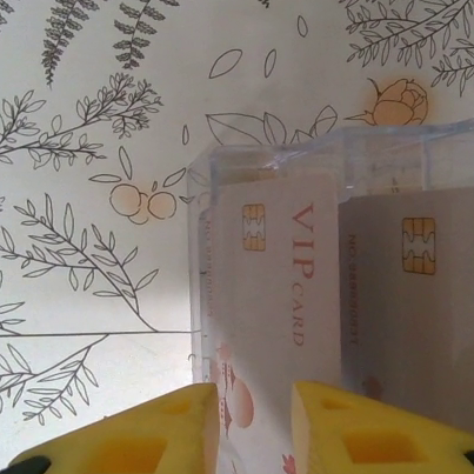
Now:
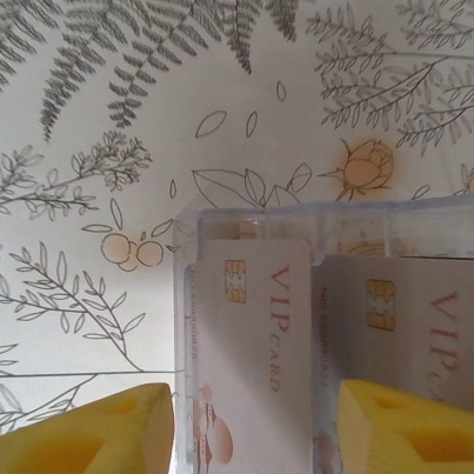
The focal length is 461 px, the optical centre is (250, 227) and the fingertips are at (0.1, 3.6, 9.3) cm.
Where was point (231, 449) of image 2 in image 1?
[251, 412]
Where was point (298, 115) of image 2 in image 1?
[321, 53]
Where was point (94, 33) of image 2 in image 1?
out of view
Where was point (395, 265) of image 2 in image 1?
[437, 198]
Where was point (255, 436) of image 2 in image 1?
[278, 397]
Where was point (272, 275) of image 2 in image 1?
[294, 217]
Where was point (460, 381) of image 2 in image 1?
out of view
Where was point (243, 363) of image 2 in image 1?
[263, 317]
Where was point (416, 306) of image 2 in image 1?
[463, 243]
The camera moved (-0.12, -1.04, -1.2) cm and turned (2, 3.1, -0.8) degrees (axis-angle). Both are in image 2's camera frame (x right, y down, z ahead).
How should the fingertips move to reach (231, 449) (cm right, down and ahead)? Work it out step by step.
Same point in image 1: (251, 412)
Lens distortion: small
With the camera's turn undone = (251, 412) rotated by (-2, -3.1, 0.8) degrees = (223, 431)
Shift in y = 431 - 449 = -18 px
Pixels from centre = 431 - 227 = 204 px
Depth = (focal length * move down - pixels from centre * move ahead) / shift = (461 * (-1.04) - 204 * (-1.2)) / (-18) = (-479.44 - (-244.8)) / (-18) = -234.64 / (-18) = 13.0 cm
Right of the camera = (x - centre x) * depth / focal length = (231 - 250) * 13.0 / 461 = -0.5 cm
Down from the camera = (y - centre y) * depth / focal length = (449 - 227) * 13.0 / 461 = 6.3 cm
Offset = (right, down, depth) - fingertips = (-0.5, 6.3, 13.0) - (0.1, 3.6, 9.3) = (-0.6, 2.7, 3.7) cm
Between the fingers? no
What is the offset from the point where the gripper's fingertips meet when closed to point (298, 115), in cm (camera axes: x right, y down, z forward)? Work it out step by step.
Same point in image 1: (321, 53)
Lens distortion: small
With the camera's turn undone = (321, 53) rotated by (-2, -3.1, 0.8) degrees = (297, 73)
Shift in y = 73 - 115 = -42 px
Pixels from centre = 73 - 227 = -154 px
Depth = (focal length * move down - pixels from centre * move ahead) / shift = (461 * (-1.04) - (-154) * (-1.2)) / (-42) = (-479.44 - 184.8) / (-42) = -664.24 / (-42) = 15.8 cm
Right of the camera = (x - centre x) * depth / focal length = (298 - 250) * 15.8 / 461 = 1.6 cm
Down from the camera = (y - centre y) * depth / focal length = (115 - 227) * 15.8 / 461 = -3.8 cm
Offset = (right, down, depth) - fingertips = (1.6, -3.8, 15.8) - (0.1, 3.6, 9.3) = (1.5, -7.4, 6.5) cm
Between the fingers? no
